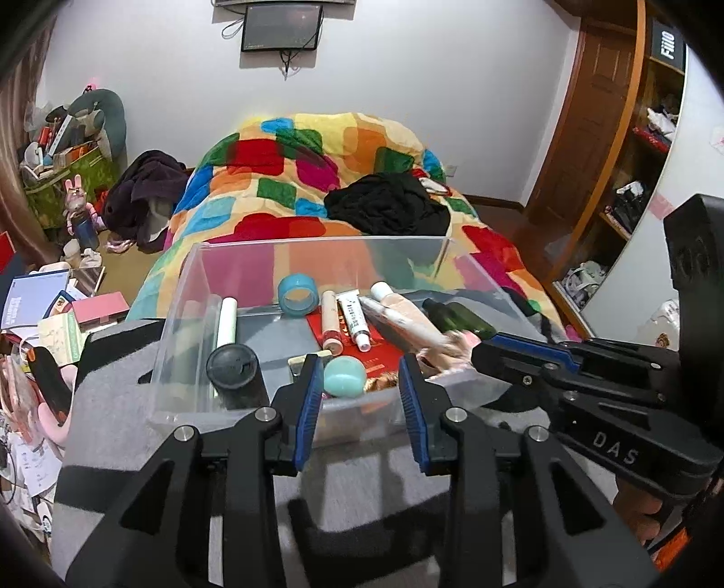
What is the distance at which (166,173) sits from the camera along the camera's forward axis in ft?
2.127

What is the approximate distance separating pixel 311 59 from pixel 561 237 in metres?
2.046

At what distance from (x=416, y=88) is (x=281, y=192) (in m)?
1.340

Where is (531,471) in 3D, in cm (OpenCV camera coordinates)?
(4.3, 4.6, 5.0)

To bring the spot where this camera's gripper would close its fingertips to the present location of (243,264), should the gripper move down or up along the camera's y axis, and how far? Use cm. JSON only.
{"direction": "up", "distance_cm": 5.9}

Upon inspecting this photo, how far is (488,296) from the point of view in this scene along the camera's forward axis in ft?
0.754

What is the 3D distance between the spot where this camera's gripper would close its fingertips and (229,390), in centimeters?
6.3

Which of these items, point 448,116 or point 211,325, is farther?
point 448,116

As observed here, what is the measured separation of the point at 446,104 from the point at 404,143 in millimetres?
1060

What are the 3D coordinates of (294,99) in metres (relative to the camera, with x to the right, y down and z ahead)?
(-0.377, -1.076, 1.253)

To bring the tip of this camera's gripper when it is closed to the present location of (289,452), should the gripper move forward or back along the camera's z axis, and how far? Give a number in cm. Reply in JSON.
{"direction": "back", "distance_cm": 6.5}

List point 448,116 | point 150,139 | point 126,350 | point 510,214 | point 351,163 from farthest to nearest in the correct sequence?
1. point 510,214
2. point 448,116
3. point 150,139
4. point 351,163
5. point 126,350

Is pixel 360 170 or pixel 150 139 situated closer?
pixel 360 170

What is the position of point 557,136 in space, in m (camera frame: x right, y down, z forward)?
(1.558, -1.240, 1.551)

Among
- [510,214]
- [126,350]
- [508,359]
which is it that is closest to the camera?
[508,359]

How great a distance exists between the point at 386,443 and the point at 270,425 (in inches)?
5.30

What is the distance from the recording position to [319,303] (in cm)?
27.4

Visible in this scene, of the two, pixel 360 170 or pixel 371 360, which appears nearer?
pixel 371 360

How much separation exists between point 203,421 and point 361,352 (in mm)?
135

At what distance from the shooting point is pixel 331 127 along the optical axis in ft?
2.363

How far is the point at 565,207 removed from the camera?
1.653m

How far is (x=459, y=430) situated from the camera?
68mm

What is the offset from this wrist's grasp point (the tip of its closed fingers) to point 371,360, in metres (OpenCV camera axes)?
(0.007, 0.017, 0.077)

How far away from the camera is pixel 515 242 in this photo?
1.718 m

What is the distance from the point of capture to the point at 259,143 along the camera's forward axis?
642 mm

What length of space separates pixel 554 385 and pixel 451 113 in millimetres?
1941

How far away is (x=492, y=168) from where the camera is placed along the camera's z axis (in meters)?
1.893
